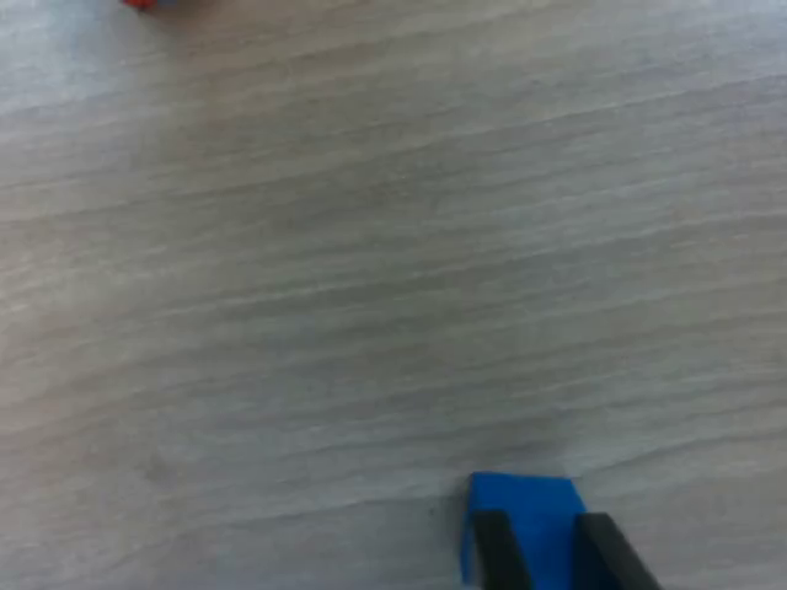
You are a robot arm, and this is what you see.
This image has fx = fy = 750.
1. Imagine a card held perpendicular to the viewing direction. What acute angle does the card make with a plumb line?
78 degrees
